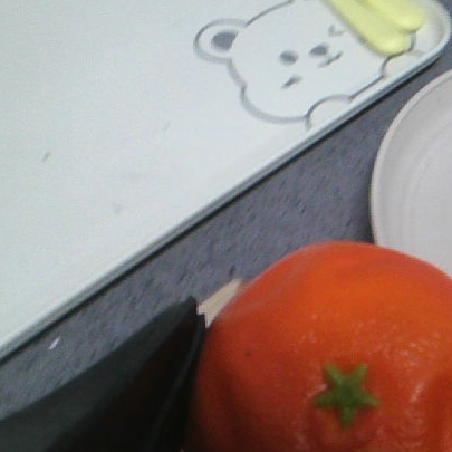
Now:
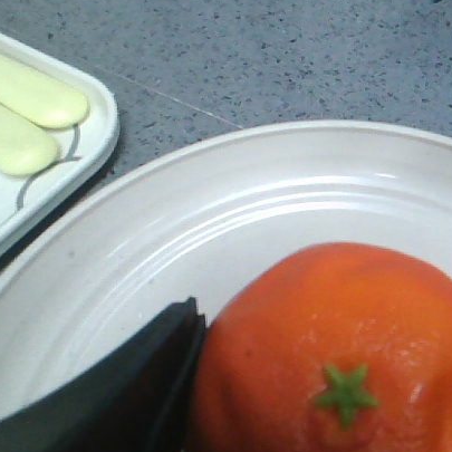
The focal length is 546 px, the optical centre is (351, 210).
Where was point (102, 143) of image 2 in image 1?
[440, 43]
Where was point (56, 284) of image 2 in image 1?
[432, 112]
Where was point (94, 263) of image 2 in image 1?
[449, 108]
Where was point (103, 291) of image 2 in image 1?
[450, 126]
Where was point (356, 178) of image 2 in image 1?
out of view
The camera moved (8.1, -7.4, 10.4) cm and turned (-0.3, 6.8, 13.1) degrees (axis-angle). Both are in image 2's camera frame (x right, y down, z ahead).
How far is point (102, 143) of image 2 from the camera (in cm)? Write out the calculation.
Match in image 1: (440, 43)
Lens distortion: small
Corrected for the turn = (440, 43) rotated by (0.3, -6.8, -13.1) degrees = (335, 33)
Shift in x = 335 - 102 = 233 px
Pixels from centre = 335 - 351 = -16 px
Depth = (focal length × move right - pixels from centre × move ahead) / shift = (546 × 8.1 - (-16) × 10.4) / 233 = (4422.6 - (-166.4)) / 233 = 4589 / 233 = 19.7 cm
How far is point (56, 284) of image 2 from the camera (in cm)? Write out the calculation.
Match in image 1: (432, 112)
Lens distortion: small
Corrected for the turn = (432, 112) rotated by (0.3, -6.8, -13.1) degrees = (343, 102)
Shift in x = 343 - 56 = 287 px
Pixels from centre = 343 - 351 = -8 px
Depth = (focal length × move right - pixels from centre × move ahead) / shift = (546 × 8.1 - (-8) × 10.4) / 287 = (4422.6 - (-83.2)) / 287 = 4505.8 / 287 = 15.7 cm
